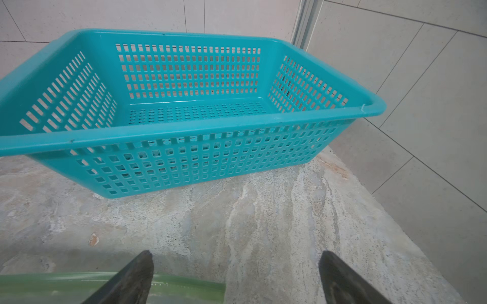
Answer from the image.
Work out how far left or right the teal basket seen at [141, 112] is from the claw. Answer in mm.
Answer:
The sideways correction needed to align the end effector with the teal basket seen at [141, 112] is 180 millimeters to the left.
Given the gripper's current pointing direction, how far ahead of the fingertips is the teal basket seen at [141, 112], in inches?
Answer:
Depth-wise, along the approach, the teal basket seen at [141, 112] lies in front of the fingers by 10.2 inches.
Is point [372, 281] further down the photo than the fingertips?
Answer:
Yes.
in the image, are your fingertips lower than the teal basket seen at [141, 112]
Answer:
Yes.
